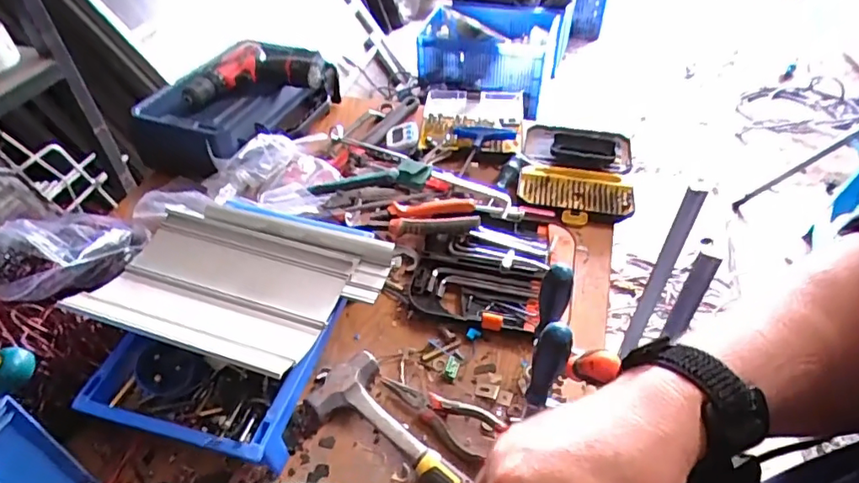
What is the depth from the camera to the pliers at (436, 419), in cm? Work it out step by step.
Edges: (381, 378), (508, 427)
Real span across the view ~ 15.7 cm
Span in pixels = sqrt((508 - 381)**2 + (427 - 378)**2) = 136 px
Focal length ~ 540 px
Depth = focal length * real span / span in pixels = 540 * 15.7 / 136 = 62.3 cm
